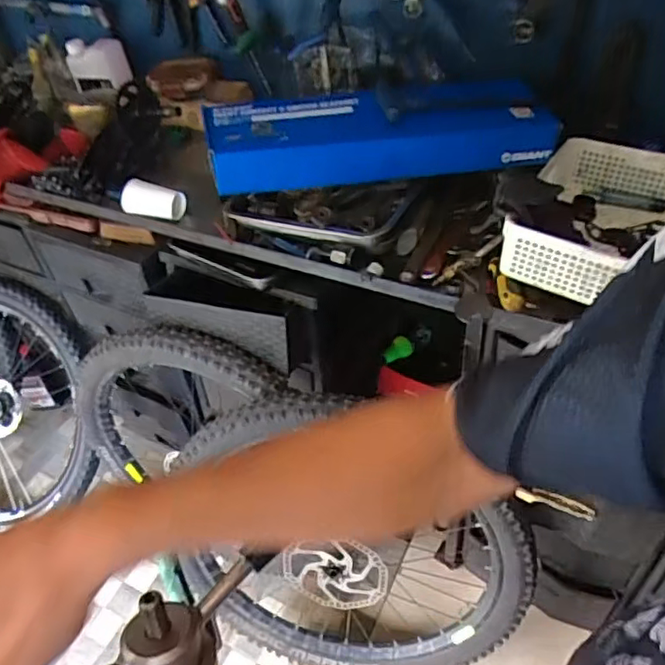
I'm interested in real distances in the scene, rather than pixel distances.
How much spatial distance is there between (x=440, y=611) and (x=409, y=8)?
111.4 centimetres

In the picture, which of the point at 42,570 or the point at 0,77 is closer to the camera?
the point at 42,570

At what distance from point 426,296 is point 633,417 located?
1.924 ft

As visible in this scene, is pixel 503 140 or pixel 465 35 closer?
pixel 503 140

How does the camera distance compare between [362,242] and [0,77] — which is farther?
[0,77]

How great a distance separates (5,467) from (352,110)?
1390mm

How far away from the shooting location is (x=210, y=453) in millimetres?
1022

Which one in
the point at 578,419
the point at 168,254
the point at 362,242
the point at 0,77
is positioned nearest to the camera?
the point at 578,419

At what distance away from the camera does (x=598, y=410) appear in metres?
0.28

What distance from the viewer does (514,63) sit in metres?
0.96

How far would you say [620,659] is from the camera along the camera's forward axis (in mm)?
532

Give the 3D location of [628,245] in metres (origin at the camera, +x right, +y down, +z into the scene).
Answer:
(0.427, -0.126, 0.867)

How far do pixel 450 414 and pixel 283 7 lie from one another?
3.401ft

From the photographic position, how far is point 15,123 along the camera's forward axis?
1.38 meters

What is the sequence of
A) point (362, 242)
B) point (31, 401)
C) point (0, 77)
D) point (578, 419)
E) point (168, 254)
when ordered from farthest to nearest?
1. point (31, 401)
2. point (0, 77)
3. point (168, 254)
4. point (362, 242)
5. point (578, 419)

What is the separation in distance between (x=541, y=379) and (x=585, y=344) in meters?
0.03

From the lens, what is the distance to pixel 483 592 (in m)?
1.13

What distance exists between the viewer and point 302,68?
1.03 m

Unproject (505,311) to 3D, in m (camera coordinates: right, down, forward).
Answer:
(0.232, -0.029, 0.800)

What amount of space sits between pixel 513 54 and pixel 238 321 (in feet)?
2.10

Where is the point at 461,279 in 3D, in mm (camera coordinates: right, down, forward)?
(185, -78, 857)

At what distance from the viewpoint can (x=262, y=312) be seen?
1026 mm

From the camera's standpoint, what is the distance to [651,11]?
920mm
